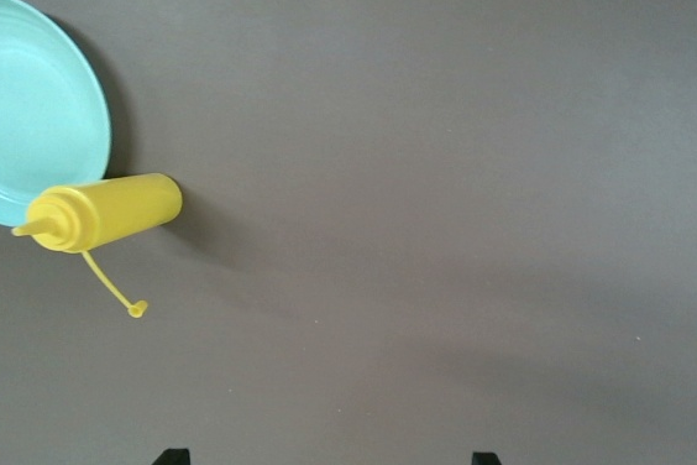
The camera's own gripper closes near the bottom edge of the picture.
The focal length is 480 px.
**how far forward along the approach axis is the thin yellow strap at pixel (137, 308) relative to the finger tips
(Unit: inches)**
7.6 inches

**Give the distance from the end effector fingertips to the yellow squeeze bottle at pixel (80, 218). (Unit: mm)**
265 millimeters

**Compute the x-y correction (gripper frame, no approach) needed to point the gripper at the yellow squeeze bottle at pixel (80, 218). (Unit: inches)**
7.2 inches to the left, 3.5 inches up

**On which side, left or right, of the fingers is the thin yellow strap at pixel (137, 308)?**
Left

